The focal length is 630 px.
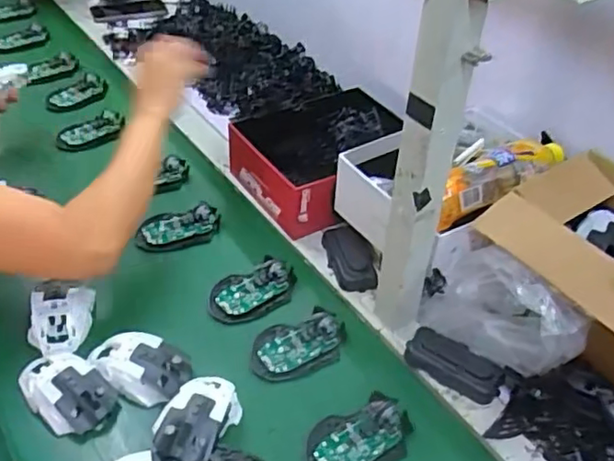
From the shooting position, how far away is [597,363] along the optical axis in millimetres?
680

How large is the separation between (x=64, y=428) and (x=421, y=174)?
439 millimetres

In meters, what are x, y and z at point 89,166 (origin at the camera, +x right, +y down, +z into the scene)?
(-0.352, -0.104, 1.012)

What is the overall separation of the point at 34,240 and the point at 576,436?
591 mm

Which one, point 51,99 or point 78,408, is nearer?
point 78,408

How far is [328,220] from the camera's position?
841 mm

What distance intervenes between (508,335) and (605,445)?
0.136 m

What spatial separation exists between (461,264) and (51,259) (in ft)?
1.475

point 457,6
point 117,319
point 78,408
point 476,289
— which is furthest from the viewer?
point 117,319

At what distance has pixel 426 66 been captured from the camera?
1.740 ft

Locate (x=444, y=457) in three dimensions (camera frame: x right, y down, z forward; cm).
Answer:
(13.7, 22.7, 62.5)

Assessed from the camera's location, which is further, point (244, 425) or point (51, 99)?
point (51, 99)

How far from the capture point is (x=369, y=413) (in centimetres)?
64.6

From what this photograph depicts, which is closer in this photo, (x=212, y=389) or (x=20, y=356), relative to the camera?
(x=212, y=389)

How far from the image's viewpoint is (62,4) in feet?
4.373

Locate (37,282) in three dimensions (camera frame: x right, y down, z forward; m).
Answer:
(-0.324, 0.063, 0.751)

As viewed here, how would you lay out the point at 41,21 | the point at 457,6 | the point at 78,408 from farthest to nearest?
the point at 41,21, the point at 78,408, the point at 457,6

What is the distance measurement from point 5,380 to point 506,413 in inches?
21.10

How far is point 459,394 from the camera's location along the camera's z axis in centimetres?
68.1

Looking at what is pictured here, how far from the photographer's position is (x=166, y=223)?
0.855m

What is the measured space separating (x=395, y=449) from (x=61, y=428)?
340 millimetres

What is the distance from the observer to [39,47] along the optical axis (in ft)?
3.948

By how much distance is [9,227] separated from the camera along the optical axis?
0.651 metres
